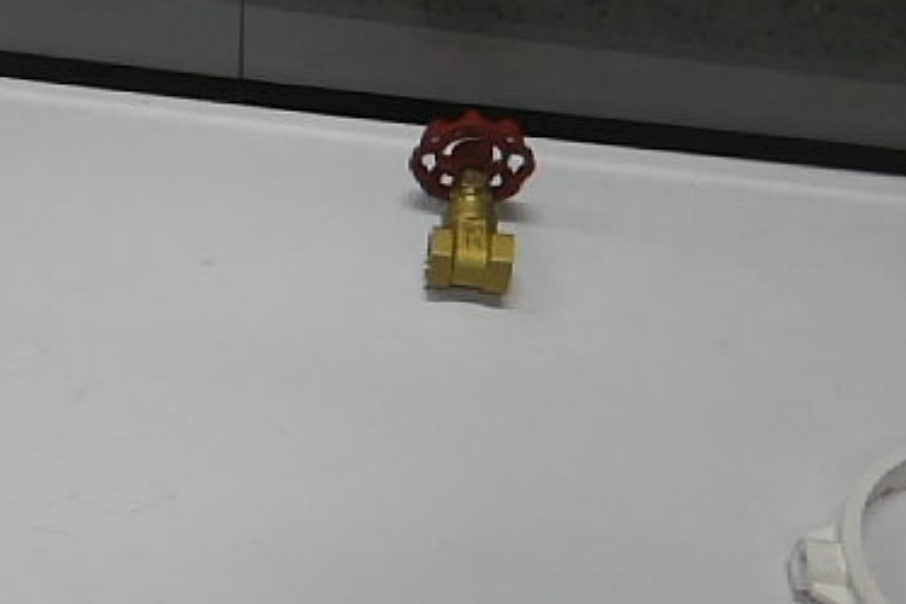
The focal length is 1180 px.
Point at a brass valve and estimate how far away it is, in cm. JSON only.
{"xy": [474, 163], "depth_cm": 49.7}
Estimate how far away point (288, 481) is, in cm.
41.2
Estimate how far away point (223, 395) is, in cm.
43.7
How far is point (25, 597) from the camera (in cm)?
37.1
